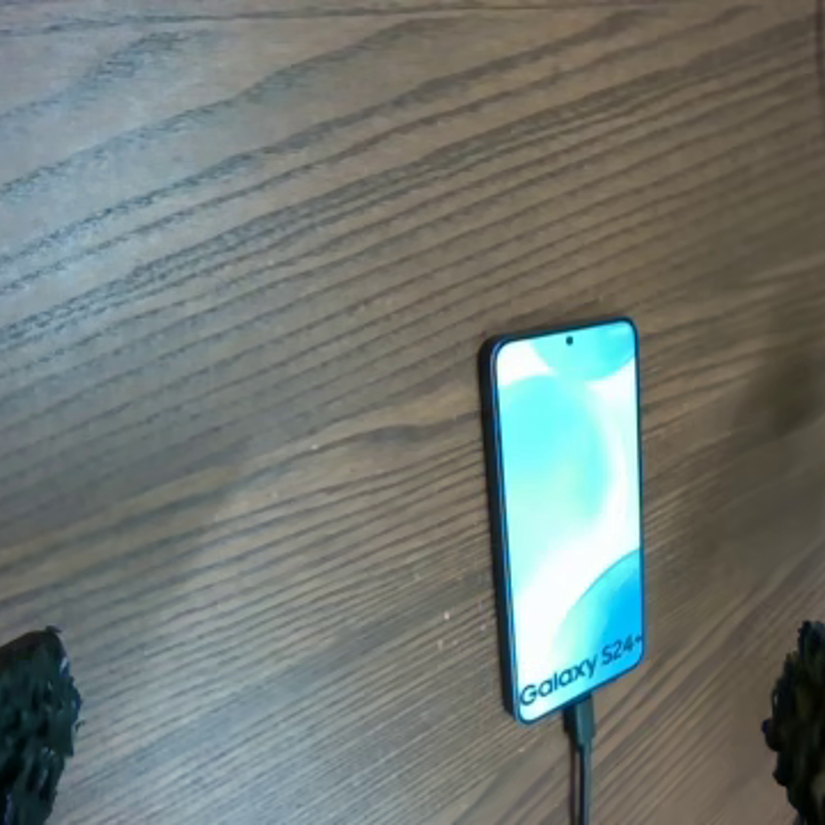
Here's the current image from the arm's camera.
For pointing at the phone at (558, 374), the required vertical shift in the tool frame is down.
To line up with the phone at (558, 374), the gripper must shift right.
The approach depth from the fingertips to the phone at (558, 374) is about 18.9 centimetres.
